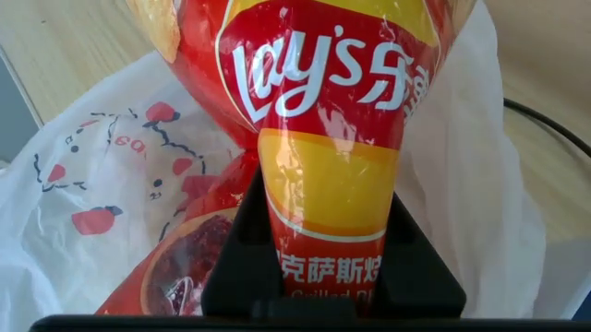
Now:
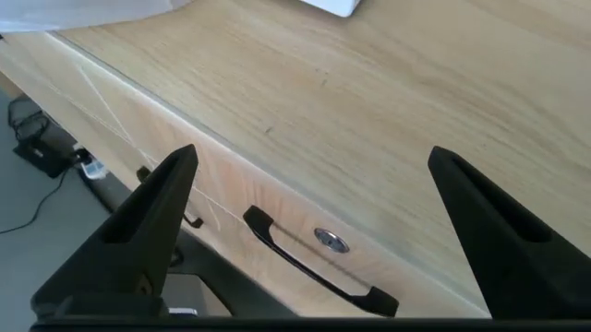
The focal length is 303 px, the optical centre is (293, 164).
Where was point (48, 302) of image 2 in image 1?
on the gripper
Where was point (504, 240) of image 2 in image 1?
on the gripper
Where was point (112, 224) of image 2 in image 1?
on the gripper
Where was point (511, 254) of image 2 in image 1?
on the gripper
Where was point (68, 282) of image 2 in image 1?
on the gripper
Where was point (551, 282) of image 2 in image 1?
on the gripper
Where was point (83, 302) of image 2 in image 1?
on the gripper
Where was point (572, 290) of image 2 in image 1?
on the gripper
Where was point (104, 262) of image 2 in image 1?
on the gripper
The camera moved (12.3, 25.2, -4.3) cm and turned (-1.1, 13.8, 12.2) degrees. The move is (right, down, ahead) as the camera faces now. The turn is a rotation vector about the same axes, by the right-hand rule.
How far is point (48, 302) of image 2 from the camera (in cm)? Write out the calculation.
In image 1: it moves with the camera, so can't triangulate
Depth by eye ≈ 5.9 cm
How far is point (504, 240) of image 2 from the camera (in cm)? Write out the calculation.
In image 1: it moves with the camera, so can't triangulate
Depth by eye ≈ 8.0 cm
